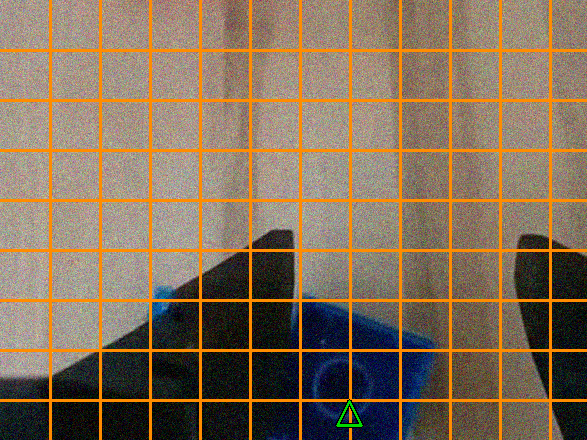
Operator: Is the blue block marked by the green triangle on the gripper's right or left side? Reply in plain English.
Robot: Left for the blue block marked by the green triangle.
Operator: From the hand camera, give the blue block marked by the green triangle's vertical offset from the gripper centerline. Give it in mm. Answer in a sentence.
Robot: I'd say 34 mm down.
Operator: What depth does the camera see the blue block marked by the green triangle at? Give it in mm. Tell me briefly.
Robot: 121 mm or so.
